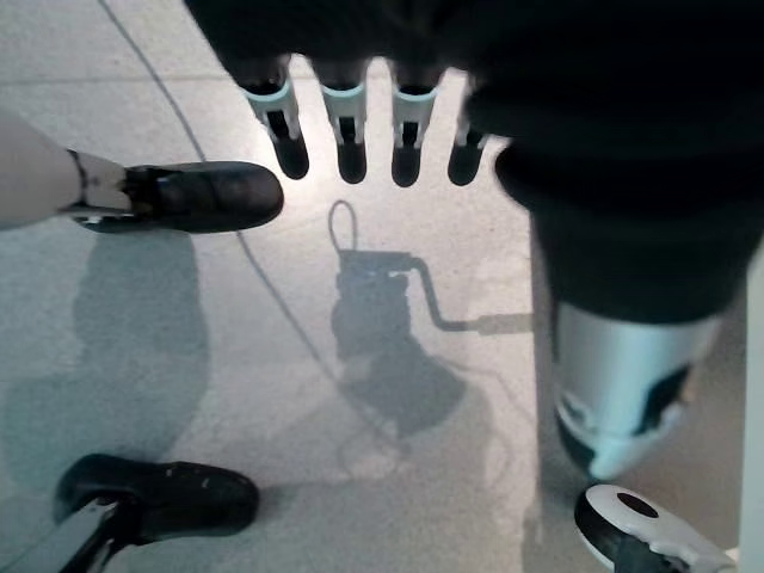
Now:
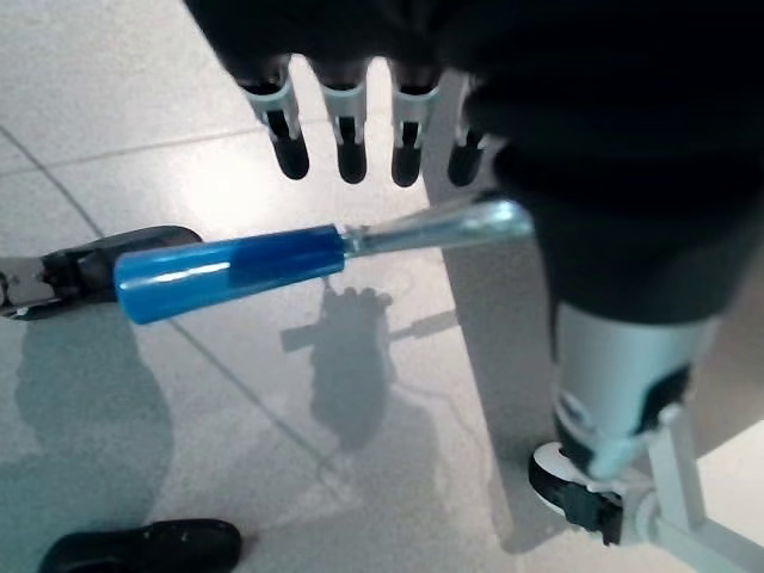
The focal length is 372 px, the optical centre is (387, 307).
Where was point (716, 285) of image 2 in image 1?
on the gripper
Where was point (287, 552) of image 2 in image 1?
[301, 525]
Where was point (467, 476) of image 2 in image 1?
[503, 497]
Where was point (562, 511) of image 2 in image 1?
[612, 564]
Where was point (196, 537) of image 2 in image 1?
[215, 487]
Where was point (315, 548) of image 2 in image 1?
[330, 529]
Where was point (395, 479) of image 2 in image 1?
[426, 480]
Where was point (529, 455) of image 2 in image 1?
[580, 492]
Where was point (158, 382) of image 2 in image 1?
[210, 322]
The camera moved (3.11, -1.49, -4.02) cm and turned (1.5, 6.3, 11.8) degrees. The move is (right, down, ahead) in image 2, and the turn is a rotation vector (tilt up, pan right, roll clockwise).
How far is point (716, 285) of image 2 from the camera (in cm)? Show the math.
Same point in image 1: it moves with the camera, so can't triangulate
Depth by eye ≈ 6.5 cm
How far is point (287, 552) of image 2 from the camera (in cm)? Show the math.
Same point in image 1: (301, 525)
Lens distortion: small
With the camera's turn undone = (301, 525) rotated by (-1.5, -6.3, -11.8) degrees = (305, 562)
Shift in x = 305 − 287 = 18 px
Pixels from centre = 305 − 387 = -82 px
Depth = (focal length × move right − pixels from centre × move ahead) / shift = (372 × 3.11 − (-82) × (-4.02)) / 18 = (1156.92 − 329.64) / 18 = 827.28 / 18 = 46.0 cm
